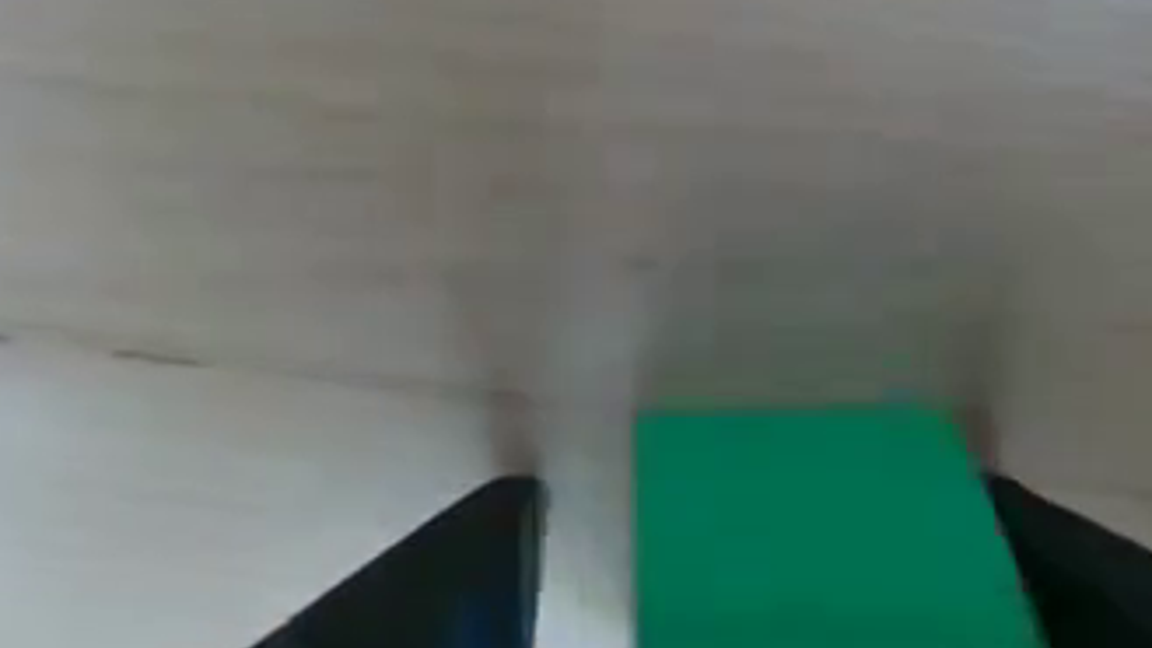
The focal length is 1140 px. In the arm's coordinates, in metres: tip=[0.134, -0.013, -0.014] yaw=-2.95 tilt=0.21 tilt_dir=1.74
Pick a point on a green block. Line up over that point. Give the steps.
Green block: at (807, 642)
Going straight down, the gripper lands at: (767, 513)
Gap right in the image ≈ 0.001 m
Gap up in the image ≈ 0.011 m, ignoring height (the point only appears below the landing spot because of the viewpoint)
Image right, in the arm's axes = (cos(yaw), sin(yaw)) = (cos(-2.95), sin(-2.95)) = (-0.982, -0.190)
Image up, in the arm's axes = (-sin(yaw), cos(yaw)) = (0.190, -0.982)
Move = gap right · image right + gap up · image up = 0.001 · (-0.982, -0.190) + 0.011 · (0.190, -0.982) = (0.001, -0.011) m
Goal = tip + move = (0.134, -0.013) + (0.001, -0.011) = (0.135, -0.024) m
Length of the move = √(0.001² + (-0.011)²) = 0.011 m
Already lined up (within 0.02 m)? 0.011 < 0.02, so yes
